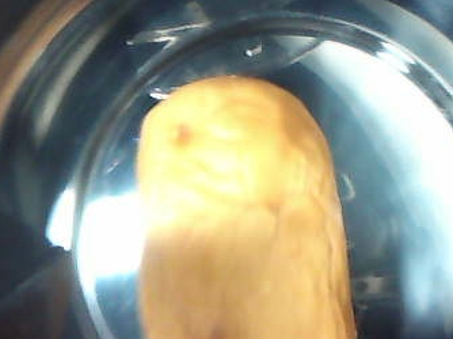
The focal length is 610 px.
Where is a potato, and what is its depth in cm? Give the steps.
Pixel: (247, 315)
Edges: (140, 272), (346, 250)
Span in the image = √((346 - 140)² + (272 - 250)²) = 207 px
Physical span ≈ 4.6 cm
Depth = focal length × physical span / span in the image = 610 × 4.6 / 207 = 13.6 cm
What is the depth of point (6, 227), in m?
0.18
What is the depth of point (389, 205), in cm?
18.4
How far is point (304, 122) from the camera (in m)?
0.15
